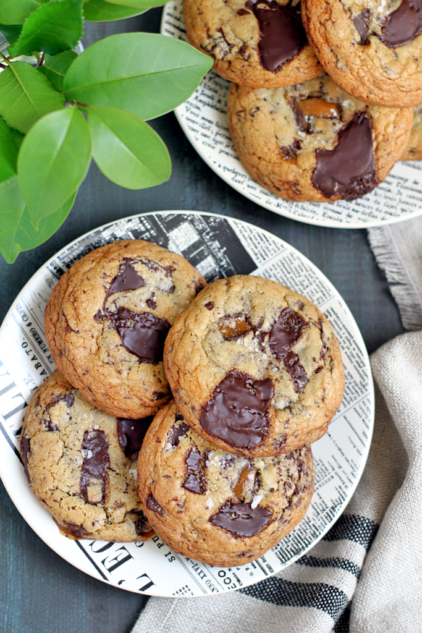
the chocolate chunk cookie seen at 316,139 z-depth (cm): 37
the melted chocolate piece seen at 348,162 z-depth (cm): 37
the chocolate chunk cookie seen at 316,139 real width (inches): 4
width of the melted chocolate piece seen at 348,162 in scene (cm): 3
